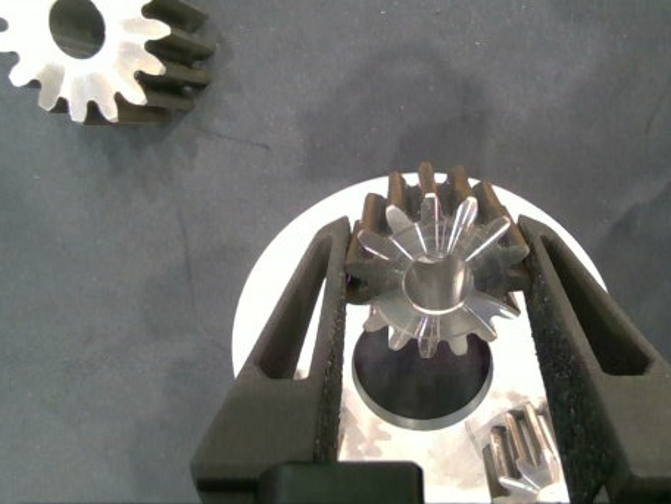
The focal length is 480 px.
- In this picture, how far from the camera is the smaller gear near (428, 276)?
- Approximately 0.11 meters.
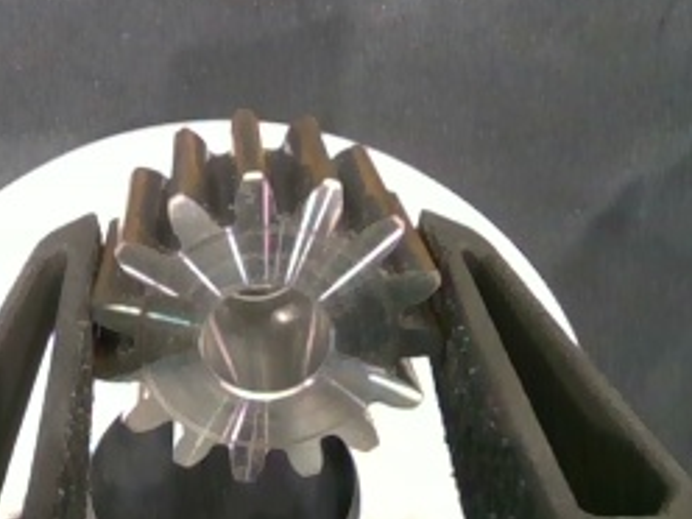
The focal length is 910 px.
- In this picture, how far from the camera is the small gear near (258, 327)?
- Approximately 0.11 meters.
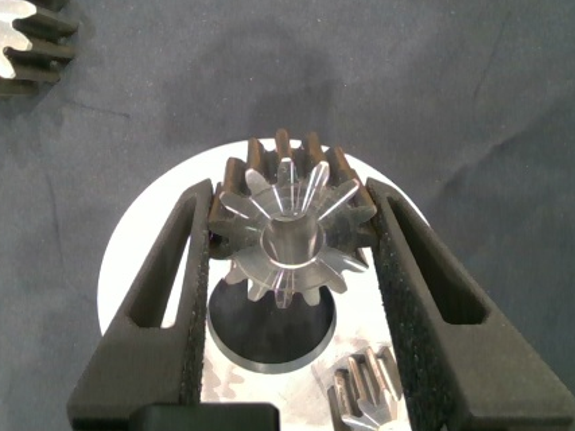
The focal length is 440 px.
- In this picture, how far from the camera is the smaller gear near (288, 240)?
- Approximately 0.11 meters.
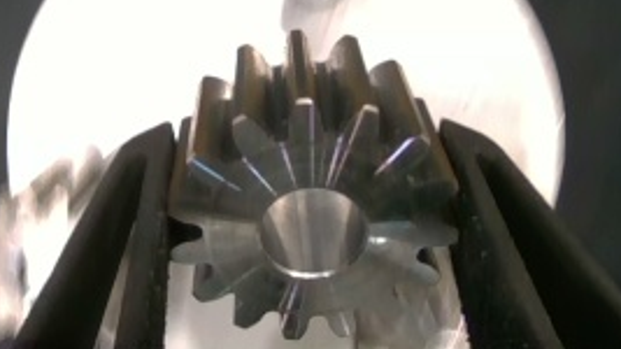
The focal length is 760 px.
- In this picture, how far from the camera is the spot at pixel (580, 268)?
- Approximately 0.09 meters.
